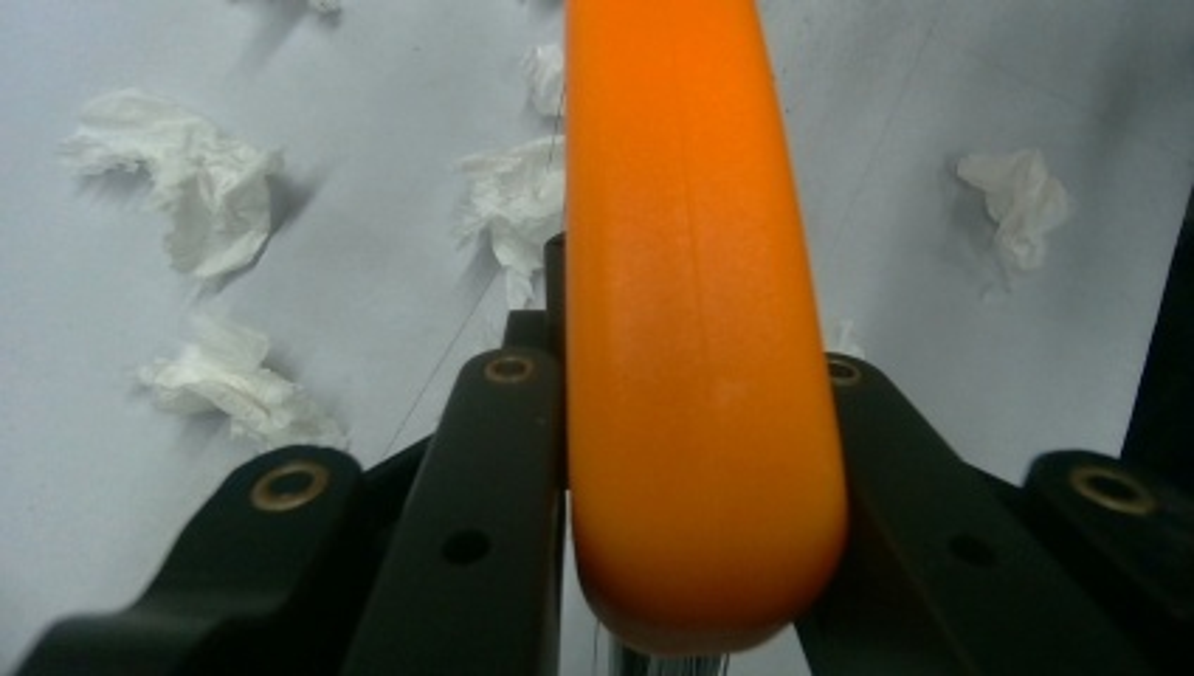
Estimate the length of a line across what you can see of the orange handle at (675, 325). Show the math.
True span ≈ 2.9 cm
Edges: (566, 328), (814, 322)
Span in the image = √((814 − 566)² + (328 − 322)²) = 248 px
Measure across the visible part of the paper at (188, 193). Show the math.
True span ≈ 6.8 cm
Edges: (72, 138), (268, 231)
Span in the image = √((268 − 72)² + (231 − 138)²) = 217 px
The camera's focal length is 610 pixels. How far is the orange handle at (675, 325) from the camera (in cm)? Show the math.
Distance = focal length × true span ÷ span in the image = 610 × 2.9 ÷ 248 = 7.1 cm
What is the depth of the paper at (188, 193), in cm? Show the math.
Distance = focal length × true span ÷ span in the image = 610 × 6.8 ÷ 217 = 19.1 cm
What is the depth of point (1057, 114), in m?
0.221
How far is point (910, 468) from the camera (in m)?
0.066
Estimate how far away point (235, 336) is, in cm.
16.9
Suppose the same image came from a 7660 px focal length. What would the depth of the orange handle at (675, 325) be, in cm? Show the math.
Distance = focal length × true span ÷ span in the image = 7660 × 2.9 ÷ 248 = 89.6 cm
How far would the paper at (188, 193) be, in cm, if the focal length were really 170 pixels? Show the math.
Distance = focal length × true span ÷ span in the image = 170 × 6.8 ÷ 217 = 5.3 cm
